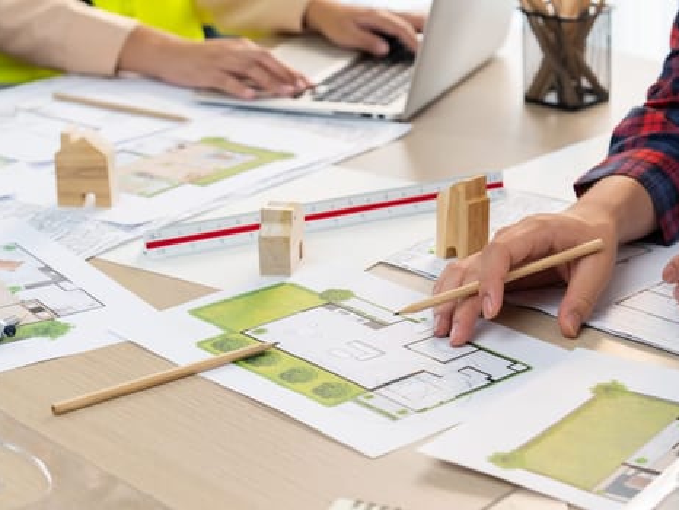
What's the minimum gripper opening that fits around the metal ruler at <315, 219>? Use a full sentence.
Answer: The metal ruler at <315, 219> measures 0.02 m across.
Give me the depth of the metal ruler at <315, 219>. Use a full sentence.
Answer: In this image, the depth of the metal ruler at <315, 219> is roughly 1.66 m.
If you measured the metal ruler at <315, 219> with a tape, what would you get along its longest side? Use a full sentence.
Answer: The real-world length of the metal ruler at <315, 219> comes to approximately 0.30 m.
